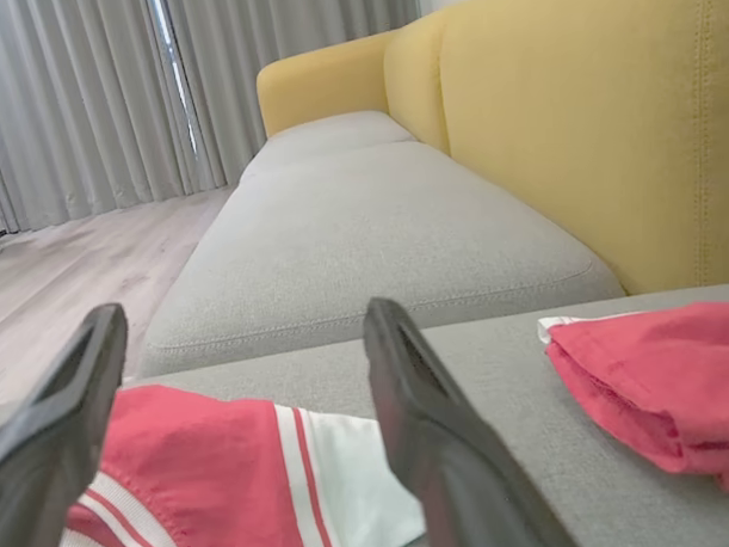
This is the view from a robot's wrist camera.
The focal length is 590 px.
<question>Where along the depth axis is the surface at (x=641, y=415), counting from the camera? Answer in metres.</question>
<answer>The camera sees the surface at (x=641, y=415) at a depth of 0.311m.</answer>
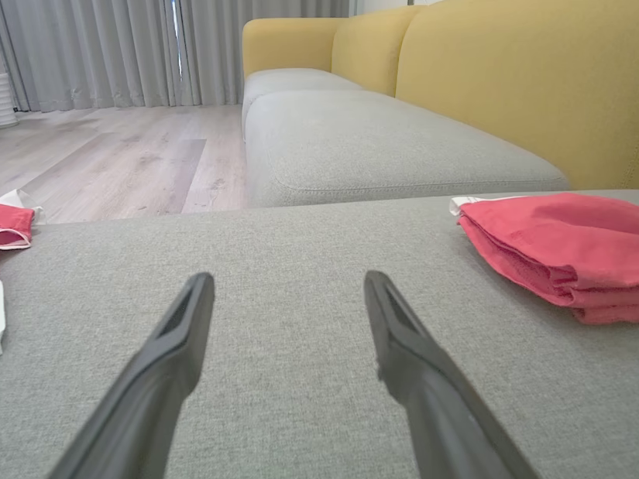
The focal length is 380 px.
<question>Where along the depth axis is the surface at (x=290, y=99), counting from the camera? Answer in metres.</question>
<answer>The camera sees the surface at (x=290, y=99) at a depth of 1.255m.</answer>
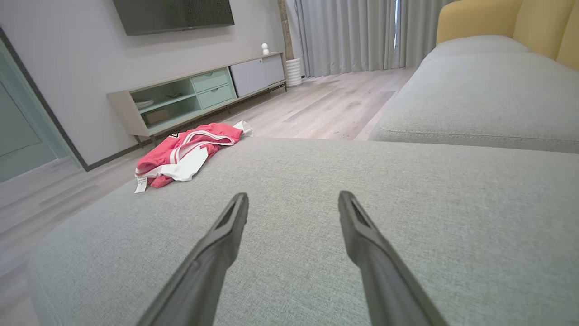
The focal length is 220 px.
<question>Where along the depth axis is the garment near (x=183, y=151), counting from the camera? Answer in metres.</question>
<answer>The camera sees the garment near (x=183, y=151) at a depth of 0.469m.</answer>
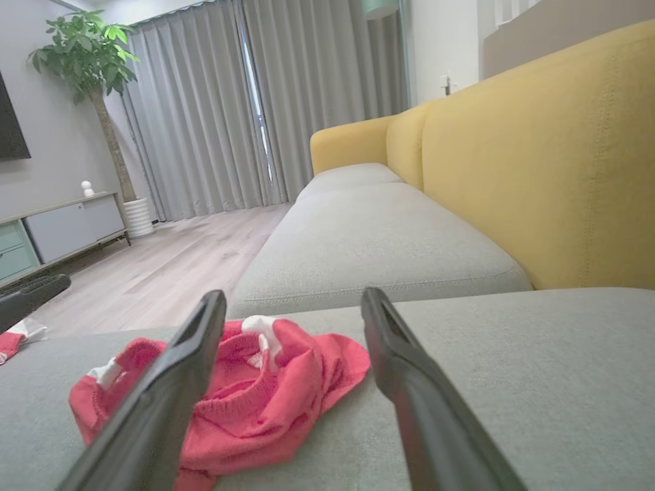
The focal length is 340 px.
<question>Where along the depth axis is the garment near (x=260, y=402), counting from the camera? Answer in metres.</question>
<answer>The camera sees the garment near (x=260, y=402) at a depth of 0.214m.</answer>
